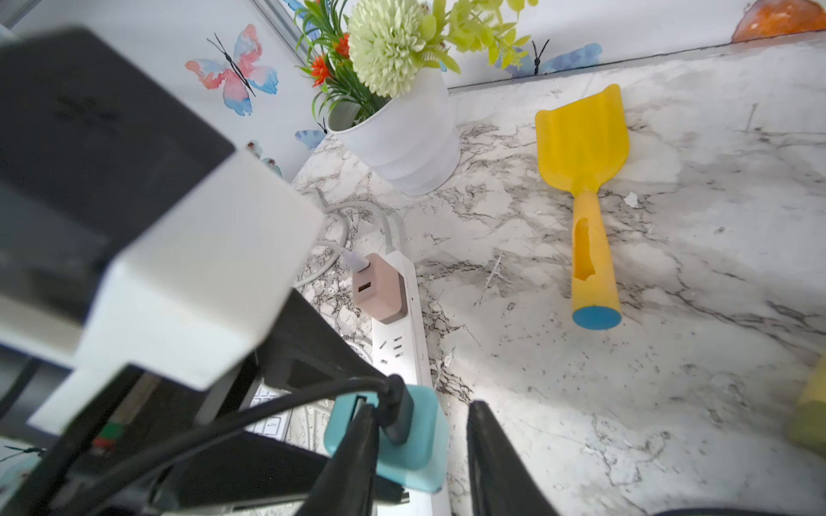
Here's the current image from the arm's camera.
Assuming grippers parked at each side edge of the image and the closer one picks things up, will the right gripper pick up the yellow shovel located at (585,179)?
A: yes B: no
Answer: A
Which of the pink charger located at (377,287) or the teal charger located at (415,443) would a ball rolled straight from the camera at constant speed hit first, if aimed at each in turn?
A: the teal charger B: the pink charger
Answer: A
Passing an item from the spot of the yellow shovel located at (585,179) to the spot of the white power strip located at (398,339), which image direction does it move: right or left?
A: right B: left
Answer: B
